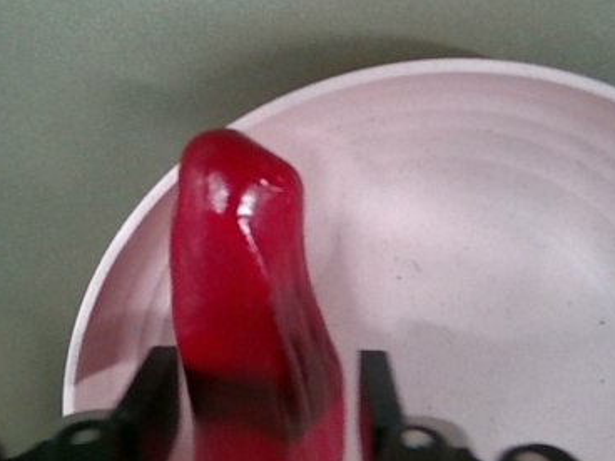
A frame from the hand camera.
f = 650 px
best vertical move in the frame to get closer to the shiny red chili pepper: up
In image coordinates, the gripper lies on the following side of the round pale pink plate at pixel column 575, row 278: left.
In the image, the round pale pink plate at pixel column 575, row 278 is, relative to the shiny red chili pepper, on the right.
